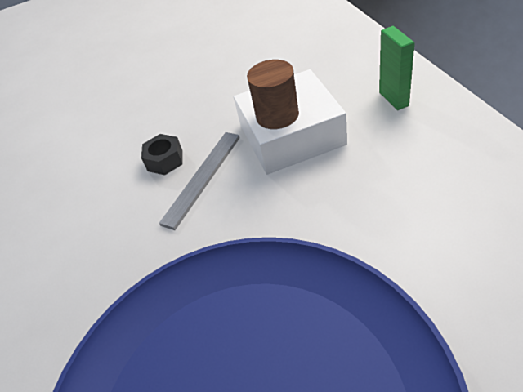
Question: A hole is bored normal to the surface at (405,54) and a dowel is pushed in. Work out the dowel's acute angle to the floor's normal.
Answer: Roughly 90°.

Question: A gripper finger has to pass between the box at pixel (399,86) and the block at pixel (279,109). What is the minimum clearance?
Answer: Roughly 0.056 m.

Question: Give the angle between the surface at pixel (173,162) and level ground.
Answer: Roughly 90°.

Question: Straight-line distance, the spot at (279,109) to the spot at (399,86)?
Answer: Roughly 0.112 m.

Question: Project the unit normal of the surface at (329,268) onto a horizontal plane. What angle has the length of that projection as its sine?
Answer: Roughly 28°.

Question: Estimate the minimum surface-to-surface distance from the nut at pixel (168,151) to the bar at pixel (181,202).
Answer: Roughly 0.020 m.

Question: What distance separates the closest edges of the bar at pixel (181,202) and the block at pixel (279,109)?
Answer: Roughly 0.006 m.

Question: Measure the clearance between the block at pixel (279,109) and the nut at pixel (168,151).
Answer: Roughly 0.058 m.

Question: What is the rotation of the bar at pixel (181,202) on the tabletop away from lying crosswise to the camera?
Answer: Roughly 64°.

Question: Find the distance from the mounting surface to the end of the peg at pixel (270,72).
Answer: Roughly 0.041 m.

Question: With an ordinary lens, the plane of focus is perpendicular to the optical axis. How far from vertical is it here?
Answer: Roughly 48°.

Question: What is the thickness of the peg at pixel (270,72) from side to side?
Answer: Roughly 0.036 m.

